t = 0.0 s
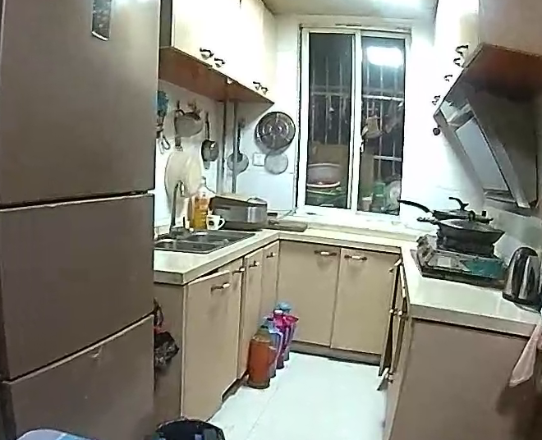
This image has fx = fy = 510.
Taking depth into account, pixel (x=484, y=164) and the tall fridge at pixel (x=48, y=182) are 2.13 metres apart.
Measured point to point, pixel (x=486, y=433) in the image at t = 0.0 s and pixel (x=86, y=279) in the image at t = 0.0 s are 1.42 metres apart.
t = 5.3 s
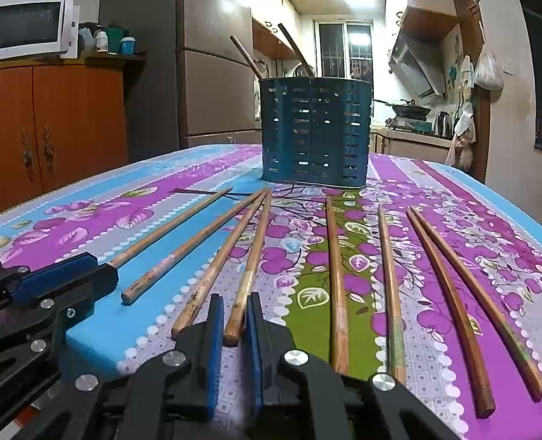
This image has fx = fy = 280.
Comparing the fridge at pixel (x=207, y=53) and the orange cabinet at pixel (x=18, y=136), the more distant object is the fridge.
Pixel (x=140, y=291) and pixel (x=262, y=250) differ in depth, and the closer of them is pixel (x=140, y=291).
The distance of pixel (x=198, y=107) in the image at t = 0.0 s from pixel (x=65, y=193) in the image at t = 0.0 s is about 2.23 metres.
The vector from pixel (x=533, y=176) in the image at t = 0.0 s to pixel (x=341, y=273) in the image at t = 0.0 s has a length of 1.42 metres.
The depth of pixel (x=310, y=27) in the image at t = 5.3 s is 3.09 metres.
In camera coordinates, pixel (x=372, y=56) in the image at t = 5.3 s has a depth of 3.08 metres.
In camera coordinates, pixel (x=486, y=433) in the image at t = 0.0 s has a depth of 1.55 metres.
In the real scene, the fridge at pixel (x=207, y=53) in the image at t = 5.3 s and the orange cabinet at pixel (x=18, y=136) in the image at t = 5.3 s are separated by 0.78 metres, point to point.
